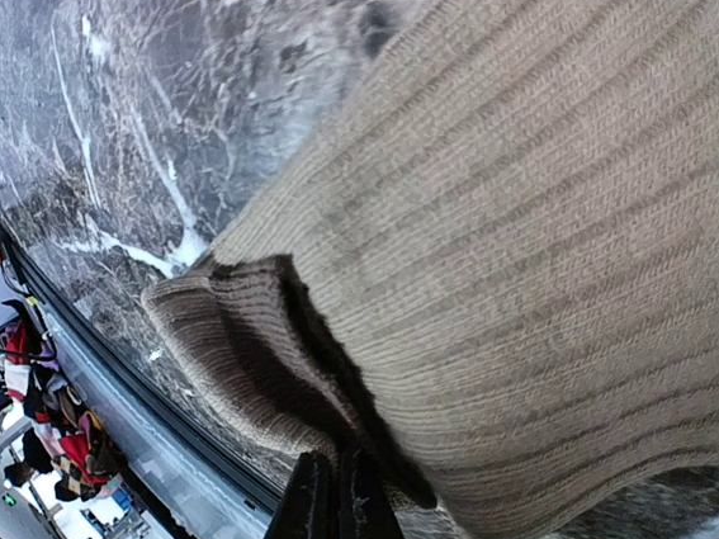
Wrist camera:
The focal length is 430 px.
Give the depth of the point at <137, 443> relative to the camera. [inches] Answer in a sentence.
The point at <137, 443> lies at roughly 14.6 in from the camera.
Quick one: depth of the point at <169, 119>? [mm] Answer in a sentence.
The point at <169, 119> appears at a camera distance of 89 mm.
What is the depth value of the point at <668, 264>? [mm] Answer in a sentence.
The range from the camera to the point at <668, 264> is 39 mm.
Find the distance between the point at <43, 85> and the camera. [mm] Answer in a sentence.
The point at <43, 85> appears at a camera distance of 130 mm.
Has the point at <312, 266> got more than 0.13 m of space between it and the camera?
no
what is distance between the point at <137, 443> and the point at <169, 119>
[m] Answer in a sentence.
The 3D distance between the point at <137, 443> and the point at <169, 119> comes to 0.392 m.
